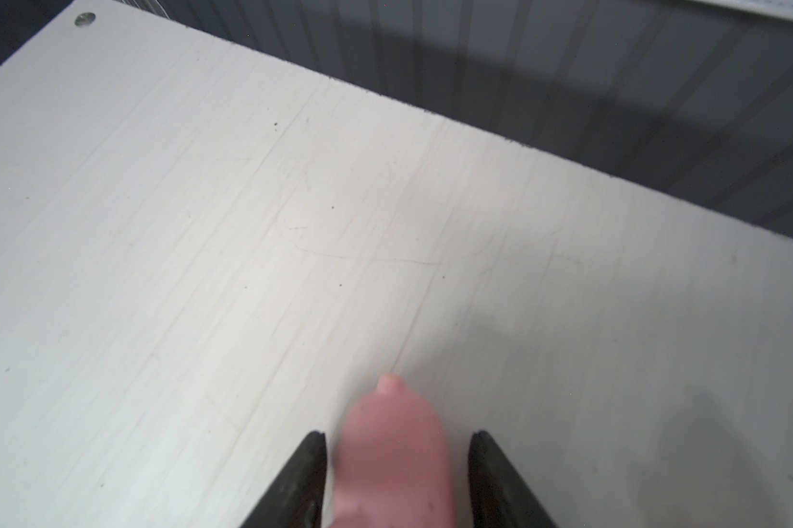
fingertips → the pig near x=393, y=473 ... 1.9 cm
